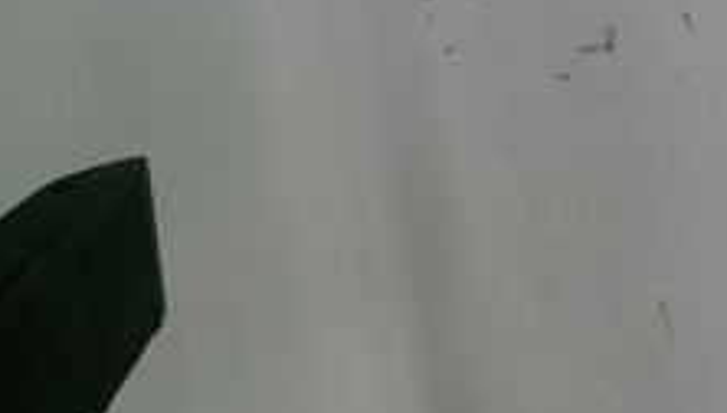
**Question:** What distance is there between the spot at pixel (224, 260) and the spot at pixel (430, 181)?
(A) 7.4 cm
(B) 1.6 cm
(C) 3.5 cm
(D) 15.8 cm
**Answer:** A

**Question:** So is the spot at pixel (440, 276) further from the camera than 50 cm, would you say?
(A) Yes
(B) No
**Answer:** B

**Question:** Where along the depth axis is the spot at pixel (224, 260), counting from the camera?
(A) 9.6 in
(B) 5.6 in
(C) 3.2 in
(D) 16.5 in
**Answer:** A

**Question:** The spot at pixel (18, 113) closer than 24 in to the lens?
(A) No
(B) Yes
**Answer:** B

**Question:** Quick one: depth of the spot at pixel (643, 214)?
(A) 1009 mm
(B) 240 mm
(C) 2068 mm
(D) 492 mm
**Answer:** B

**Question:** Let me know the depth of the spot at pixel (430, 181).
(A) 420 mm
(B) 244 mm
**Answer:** B

